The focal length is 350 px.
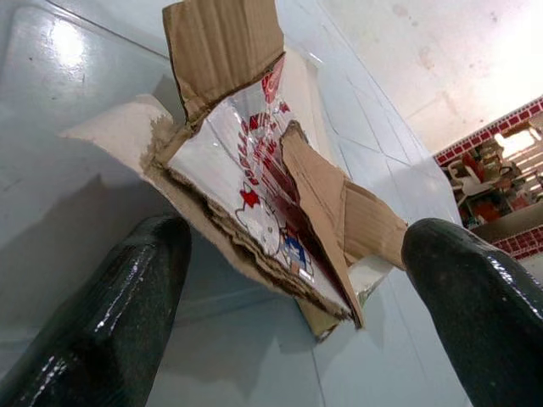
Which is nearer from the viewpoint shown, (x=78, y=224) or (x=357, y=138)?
(x=78, y=224)

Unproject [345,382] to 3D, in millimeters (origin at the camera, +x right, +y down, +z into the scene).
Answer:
(27, 66, 127)

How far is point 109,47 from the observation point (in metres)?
0.123

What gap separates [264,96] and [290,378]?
111mm

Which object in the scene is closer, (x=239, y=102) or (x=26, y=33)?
(x=26, y=33)

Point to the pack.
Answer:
(254,195)

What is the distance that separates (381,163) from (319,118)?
0.114m

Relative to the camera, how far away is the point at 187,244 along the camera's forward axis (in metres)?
0.090

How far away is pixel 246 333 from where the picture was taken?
10.4 cm

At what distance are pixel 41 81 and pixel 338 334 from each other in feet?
0.439

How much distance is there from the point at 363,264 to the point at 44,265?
13.9 centimetres

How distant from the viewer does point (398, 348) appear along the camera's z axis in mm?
167

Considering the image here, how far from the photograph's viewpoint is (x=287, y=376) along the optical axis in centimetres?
10.8

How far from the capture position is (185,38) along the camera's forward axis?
111 mm

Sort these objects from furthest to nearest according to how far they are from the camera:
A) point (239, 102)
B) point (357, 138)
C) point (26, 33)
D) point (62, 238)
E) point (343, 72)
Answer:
point (343, 72) → point (357, 138) → point (239, 102) → point (26, 33) → point (62, 238)

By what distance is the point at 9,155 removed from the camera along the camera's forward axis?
0.080m

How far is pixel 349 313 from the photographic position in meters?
0.119

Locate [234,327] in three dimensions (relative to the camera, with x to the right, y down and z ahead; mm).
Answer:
(-12, 37, 102)
